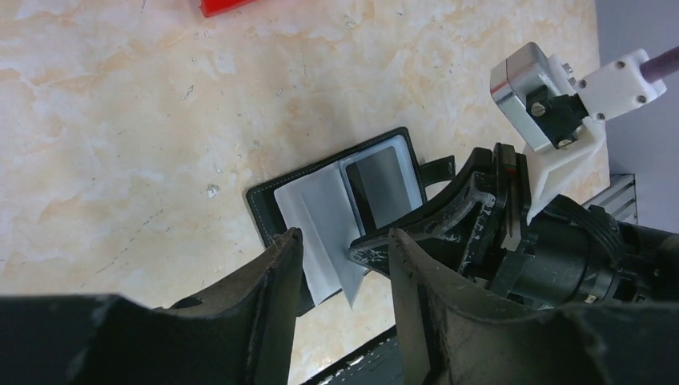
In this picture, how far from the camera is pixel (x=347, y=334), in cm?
29.2 cm from the camera.

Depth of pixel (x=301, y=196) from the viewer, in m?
About 0.248 m.

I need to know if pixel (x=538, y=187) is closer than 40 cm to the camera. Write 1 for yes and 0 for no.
1

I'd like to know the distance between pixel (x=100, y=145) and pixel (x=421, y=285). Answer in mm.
approx 198 mm

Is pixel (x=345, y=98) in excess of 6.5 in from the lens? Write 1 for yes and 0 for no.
1

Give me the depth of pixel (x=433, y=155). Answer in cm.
33.7 cm or so.

